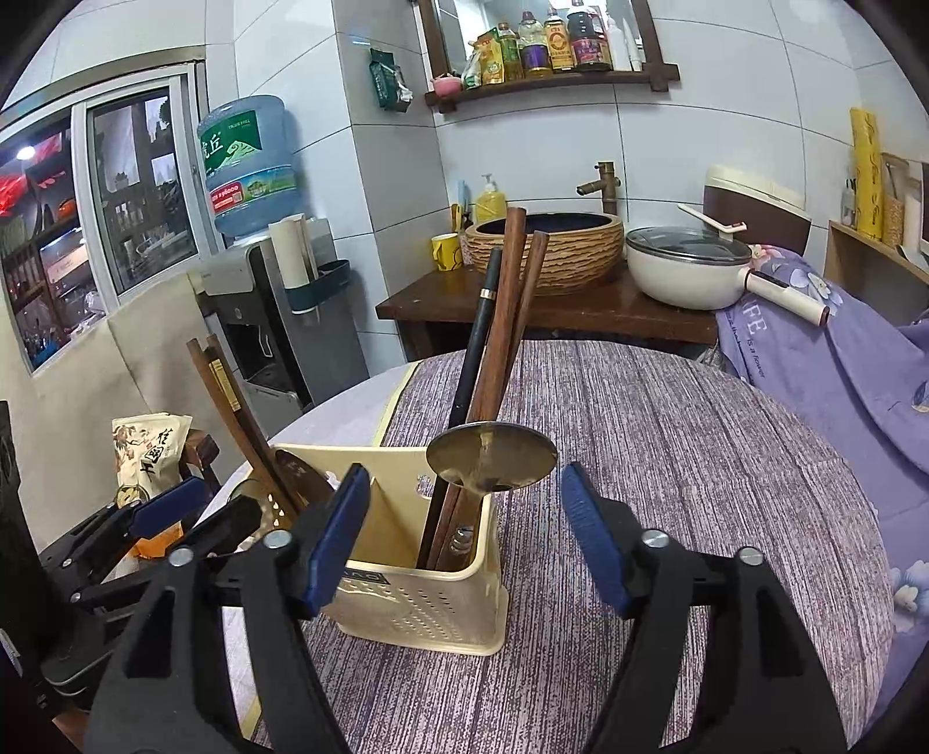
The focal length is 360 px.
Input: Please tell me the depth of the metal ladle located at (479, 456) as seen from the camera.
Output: Approx. 11.5 centimeters
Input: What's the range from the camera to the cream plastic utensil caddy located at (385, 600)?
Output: Approx. 14.6 centimeters
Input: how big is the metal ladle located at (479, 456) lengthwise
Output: Approx. 4.2 centimeters
